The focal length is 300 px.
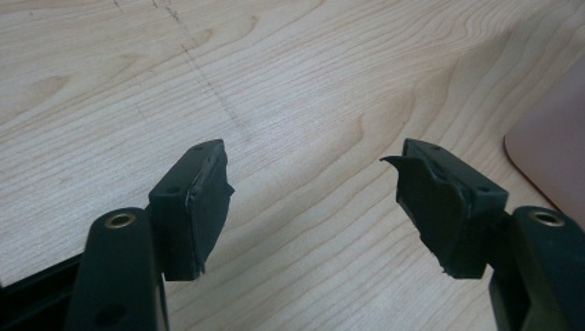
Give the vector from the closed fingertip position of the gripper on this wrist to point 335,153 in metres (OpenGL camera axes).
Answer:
(0.020, 0.002, -0.063)

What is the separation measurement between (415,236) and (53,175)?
7.08 inches

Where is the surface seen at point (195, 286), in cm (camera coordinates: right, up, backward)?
(-4.2, -5.2, -12.9)

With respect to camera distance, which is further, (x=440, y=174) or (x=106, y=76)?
(x=106, y=76)

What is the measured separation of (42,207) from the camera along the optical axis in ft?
0.42

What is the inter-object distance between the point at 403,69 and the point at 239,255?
0.550 ft

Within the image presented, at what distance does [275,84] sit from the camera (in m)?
0.18

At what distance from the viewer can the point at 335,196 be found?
0.527 feet

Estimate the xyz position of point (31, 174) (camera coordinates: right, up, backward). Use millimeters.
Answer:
(-116, -4, -132)

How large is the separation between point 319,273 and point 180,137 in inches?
3.84

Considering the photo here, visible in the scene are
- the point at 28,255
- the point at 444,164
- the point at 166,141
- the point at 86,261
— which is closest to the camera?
the point at 86,261

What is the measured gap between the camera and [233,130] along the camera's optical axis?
0.533ft

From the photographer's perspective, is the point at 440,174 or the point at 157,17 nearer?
the point at 440,174

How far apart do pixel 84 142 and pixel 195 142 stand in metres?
0.05

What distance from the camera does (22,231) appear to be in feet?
0.40

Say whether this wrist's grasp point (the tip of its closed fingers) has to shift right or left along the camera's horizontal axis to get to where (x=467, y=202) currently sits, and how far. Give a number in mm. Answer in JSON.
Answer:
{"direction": "right", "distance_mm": 38}

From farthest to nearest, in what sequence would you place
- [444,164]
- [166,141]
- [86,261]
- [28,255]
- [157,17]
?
1. [157,17]
2. [166,141]
3. [28,255]
4. [444,164]
5. [86,261]

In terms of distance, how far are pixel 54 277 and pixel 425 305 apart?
15.1cm

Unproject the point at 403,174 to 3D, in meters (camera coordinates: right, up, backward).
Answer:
(0.038, -0.003, -0.103)

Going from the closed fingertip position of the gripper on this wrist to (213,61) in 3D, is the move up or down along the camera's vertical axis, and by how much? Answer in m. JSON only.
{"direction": "up", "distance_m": 0.057}

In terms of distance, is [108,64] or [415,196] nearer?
[415,196]

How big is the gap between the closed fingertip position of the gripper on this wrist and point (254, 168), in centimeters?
5.5

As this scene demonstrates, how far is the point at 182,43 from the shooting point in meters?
0.18

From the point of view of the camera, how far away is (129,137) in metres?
0.15

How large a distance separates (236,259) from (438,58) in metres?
0.20

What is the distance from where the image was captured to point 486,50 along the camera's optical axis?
243mm

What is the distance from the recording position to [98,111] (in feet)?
0.49
